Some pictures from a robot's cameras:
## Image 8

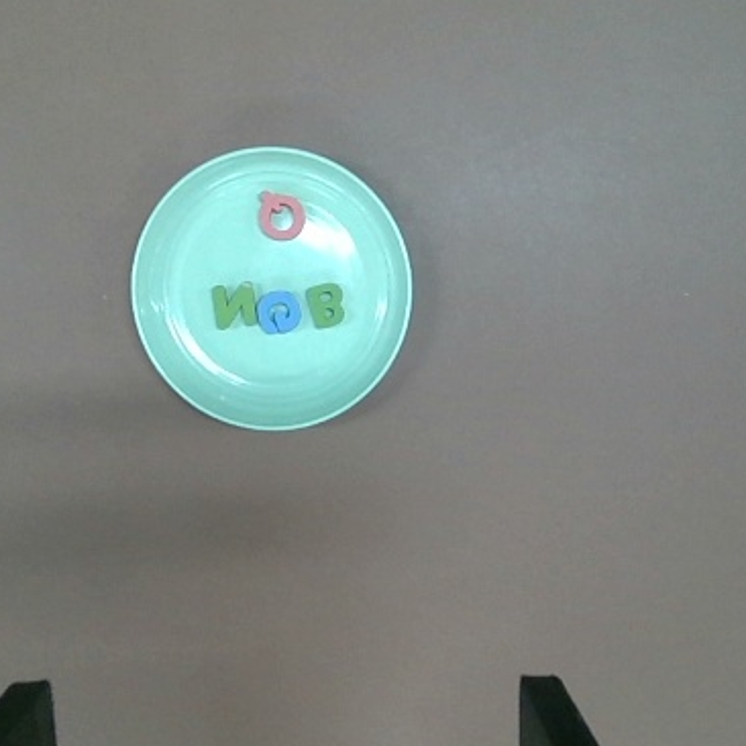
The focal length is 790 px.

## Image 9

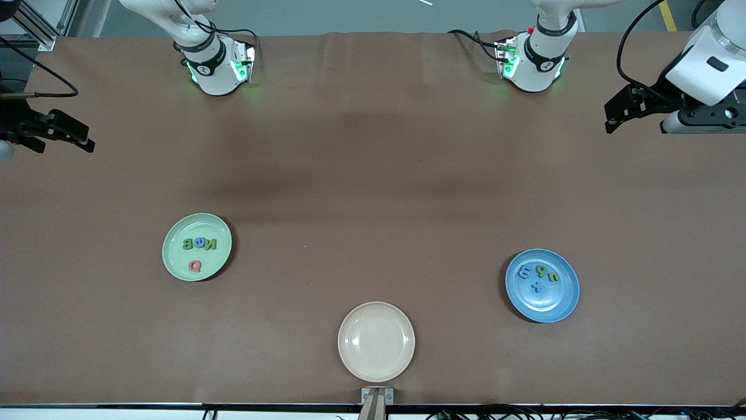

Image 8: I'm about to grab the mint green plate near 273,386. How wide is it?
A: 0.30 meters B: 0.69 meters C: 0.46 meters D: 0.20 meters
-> D
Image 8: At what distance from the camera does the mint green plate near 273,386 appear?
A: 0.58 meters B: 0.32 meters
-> A
